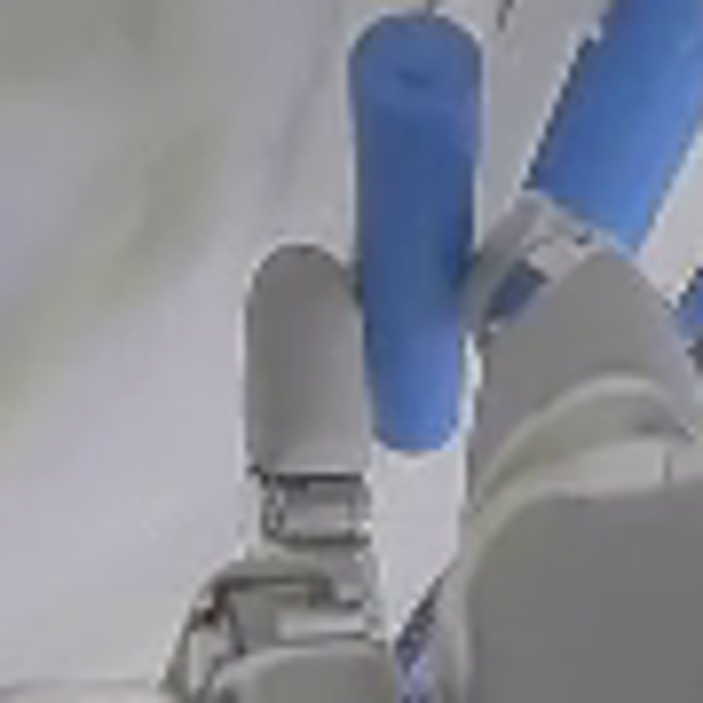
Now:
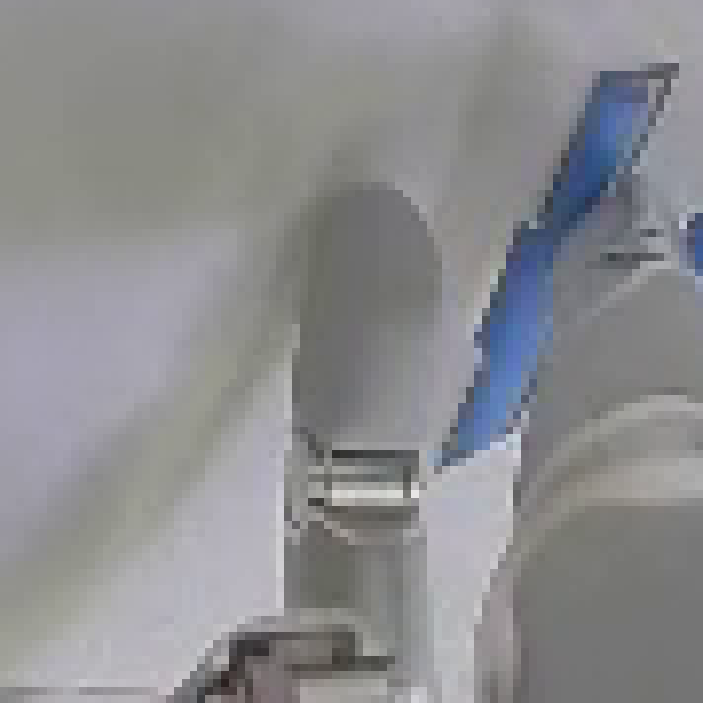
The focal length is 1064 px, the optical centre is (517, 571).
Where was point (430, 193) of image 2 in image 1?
[331, 30]
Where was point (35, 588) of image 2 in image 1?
out of view
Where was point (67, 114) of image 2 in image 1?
out of view
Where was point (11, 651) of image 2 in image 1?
out of view
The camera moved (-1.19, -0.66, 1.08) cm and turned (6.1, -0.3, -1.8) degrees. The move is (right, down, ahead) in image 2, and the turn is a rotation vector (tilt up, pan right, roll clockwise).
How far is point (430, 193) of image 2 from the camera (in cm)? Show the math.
In image 1: (331, 30)
Lens distortion: too large to triangulate
Depth ≈ 12.9 cm
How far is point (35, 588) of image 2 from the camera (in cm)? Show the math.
In image 1: out of view, so can't triangulate
Depth ≈ 11.8 cm
